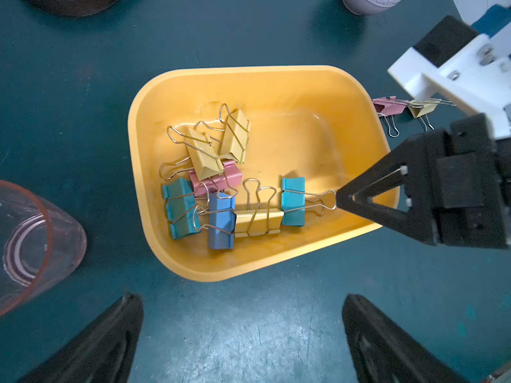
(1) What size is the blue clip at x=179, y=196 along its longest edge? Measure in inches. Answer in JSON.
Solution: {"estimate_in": 2.0}
